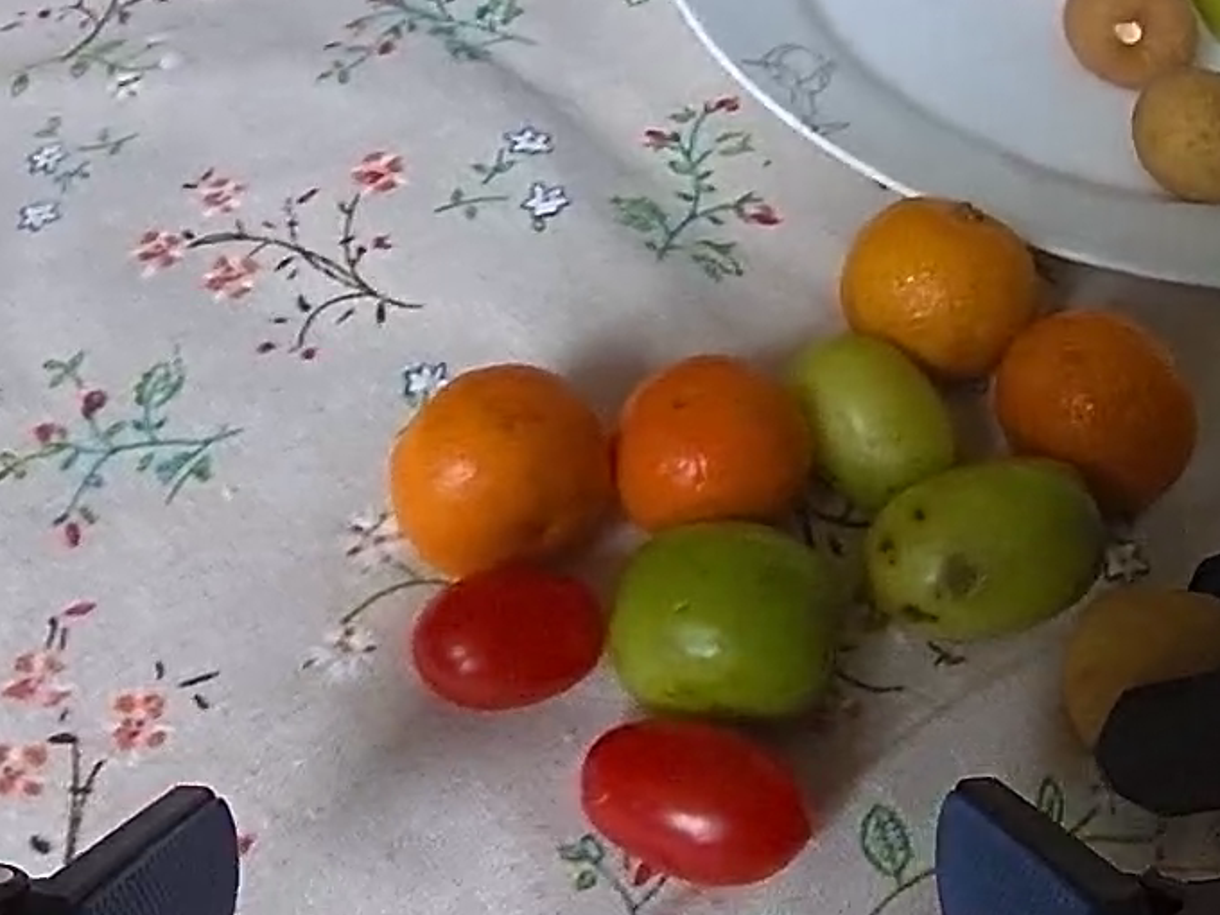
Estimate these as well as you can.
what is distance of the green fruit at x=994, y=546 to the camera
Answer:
about 18.4 cm
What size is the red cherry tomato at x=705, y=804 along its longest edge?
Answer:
about 3.0 cm
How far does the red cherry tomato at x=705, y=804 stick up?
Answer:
about 1.5 cm
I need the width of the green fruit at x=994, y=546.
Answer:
about 2.5 cm
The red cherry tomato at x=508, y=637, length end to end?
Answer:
about 2.8 cm
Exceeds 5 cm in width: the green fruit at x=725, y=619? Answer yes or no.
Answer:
no
